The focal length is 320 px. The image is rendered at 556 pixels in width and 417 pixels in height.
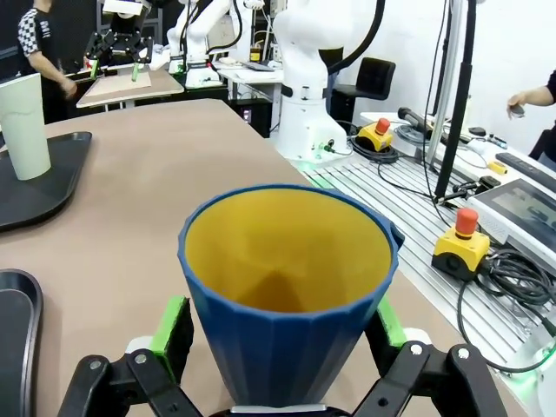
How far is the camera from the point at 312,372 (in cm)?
10.0

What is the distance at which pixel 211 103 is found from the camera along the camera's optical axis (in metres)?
0.776

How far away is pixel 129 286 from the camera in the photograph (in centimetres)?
23.3

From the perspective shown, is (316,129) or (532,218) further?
(316,129)

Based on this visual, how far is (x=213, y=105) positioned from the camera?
76.6cm

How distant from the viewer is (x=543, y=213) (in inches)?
21.84

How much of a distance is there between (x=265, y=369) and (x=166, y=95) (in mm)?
1685

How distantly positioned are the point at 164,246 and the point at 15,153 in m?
0.335

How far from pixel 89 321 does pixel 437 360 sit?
22.4 cm

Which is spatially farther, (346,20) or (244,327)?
(346,20)

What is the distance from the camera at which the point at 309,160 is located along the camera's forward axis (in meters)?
0.768

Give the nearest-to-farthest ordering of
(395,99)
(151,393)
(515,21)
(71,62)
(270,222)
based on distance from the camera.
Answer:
(151,393), (270,222), (515,21), (395,99), (71,62)

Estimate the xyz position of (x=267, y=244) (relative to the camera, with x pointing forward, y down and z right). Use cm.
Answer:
(14.4, 1.4, -0.5)

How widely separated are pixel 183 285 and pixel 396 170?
2.370ft

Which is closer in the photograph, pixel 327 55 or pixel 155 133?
pixel 155 133

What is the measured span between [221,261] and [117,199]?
0.902ft

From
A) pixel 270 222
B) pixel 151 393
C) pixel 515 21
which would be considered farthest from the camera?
pixel 515 21

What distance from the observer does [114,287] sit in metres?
0.230

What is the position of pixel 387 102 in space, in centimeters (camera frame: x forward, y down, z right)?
(269.0, -103.0, 101.8)

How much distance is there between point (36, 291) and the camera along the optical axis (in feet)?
0.640

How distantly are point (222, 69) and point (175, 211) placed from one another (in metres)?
2.042

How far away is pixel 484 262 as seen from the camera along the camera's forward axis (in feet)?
1.413

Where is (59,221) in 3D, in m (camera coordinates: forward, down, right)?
(0.300, 0.009, -0.249)
